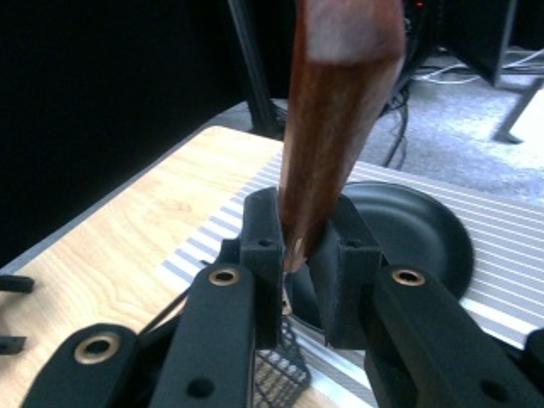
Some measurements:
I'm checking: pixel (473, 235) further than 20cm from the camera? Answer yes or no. yes
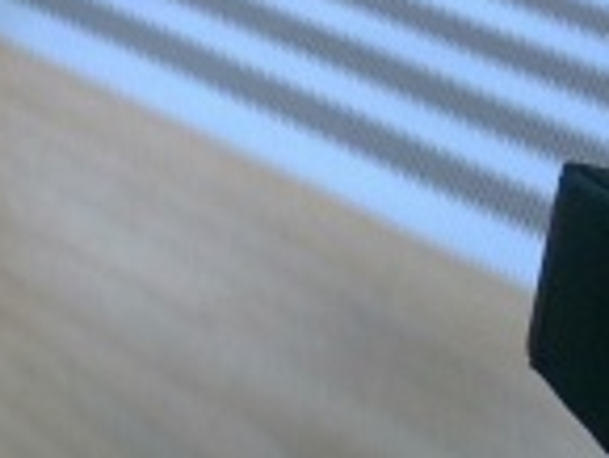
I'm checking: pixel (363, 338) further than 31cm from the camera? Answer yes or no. no
